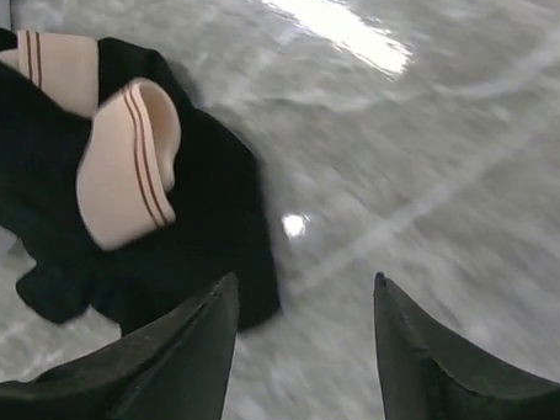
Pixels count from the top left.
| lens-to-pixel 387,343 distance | 115 millimetres |
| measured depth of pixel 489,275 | 227 millimetres |
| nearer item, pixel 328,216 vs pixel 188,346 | pixel 188,346 |
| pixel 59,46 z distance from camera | 242 millimetres |
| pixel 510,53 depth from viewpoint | 210 millimetres |
